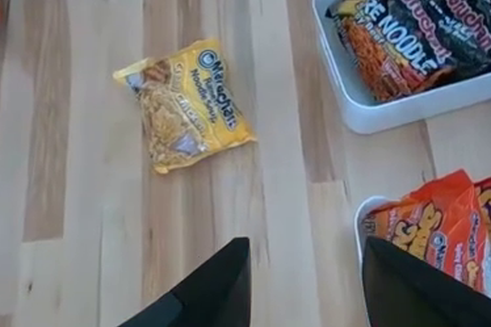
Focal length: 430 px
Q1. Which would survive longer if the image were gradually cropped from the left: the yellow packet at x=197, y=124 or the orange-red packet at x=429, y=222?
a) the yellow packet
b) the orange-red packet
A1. b) the orange-red packet

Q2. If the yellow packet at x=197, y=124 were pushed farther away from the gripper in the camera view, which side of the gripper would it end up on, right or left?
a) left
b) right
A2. a) left

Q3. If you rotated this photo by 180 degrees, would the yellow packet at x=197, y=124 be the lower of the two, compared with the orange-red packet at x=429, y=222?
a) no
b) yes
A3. b) yes

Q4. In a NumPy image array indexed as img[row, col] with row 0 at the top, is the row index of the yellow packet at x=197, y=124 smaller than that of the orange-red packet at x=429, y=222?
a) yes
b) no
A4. a) yes

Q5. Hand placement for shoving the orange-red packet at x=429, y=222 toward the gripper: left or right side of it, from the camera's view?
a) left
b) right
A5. b) right

